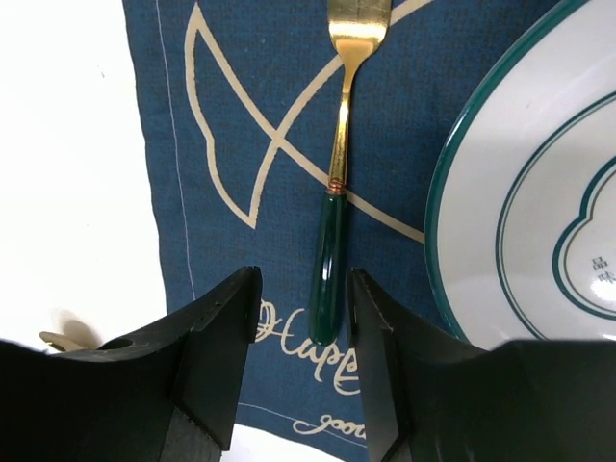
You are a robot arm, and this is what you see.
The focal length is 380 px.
> Between pixel 497,210 and pixel 208,165, how far is it (centimetres)?
13.2 cm.
> Would you say pixel 174,320 sits under 6.4 cm away from the camera?
No.
> the depth at pixel 335,373 (centimetres)?
20.6 cm.
> Pixel 172,238 vs pixel 497,210: is the first one nearer the camera?
No.
> Identify the one closer to the camera: pixel 100,306 or pixel 434,259.
Pixel 434,259.
